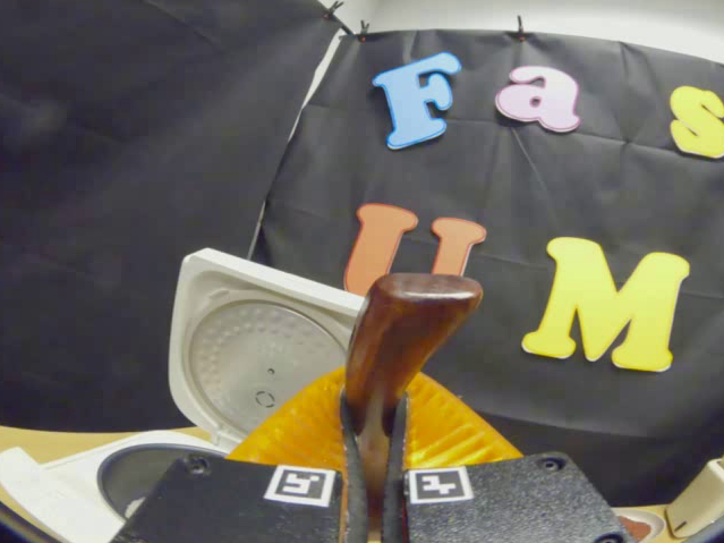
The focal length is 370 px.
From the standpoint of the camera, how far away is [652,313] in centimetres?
59.8

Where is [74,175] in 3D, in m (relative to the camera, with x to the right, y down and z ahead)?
(-0.771, -0.253, 0.705)

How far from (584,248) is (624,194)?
0.19 m

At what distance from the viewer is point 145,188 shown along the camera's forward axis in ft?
2.65

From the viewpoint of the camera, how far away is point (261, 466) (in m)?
0.07

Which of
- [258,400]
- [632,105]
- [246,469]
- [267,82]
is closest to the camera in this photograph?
[246,469]

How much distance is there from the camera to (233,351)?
313 mm

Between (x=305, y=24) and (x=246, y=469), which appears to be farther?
(x=305, y=24)

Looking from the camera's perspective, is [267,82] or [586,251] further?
[267,82]

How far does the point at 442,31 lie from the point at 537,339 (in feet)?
3.56

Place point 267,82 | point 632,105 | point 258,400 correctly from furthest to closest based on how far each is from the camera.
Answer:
point 267,82
point 632,105
point 258,400

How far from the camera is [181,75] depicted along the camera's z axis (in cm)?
77.7

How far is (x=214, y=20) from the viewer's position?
2.481 ft

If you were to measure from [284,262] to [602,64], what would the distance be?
3.736 feet

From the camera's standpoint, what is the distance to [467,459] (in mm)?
85

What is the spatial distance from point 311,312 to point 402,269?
546 mm

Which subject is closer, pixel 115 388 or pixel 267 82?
pixel 115 388

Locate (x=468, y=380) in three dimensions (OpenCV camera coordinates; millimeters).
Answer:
(223, 270, 725)

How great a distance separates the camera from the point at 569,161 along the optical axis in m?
0.75

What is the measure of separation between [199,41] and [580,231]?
1165mm

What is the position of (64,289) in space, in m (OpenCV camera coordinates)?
(-0.826, 0.096, 0.755)

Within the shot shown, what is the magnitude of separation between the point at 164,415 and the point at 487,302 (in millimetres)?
836

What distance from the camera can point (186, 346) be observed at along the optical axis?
304 mm
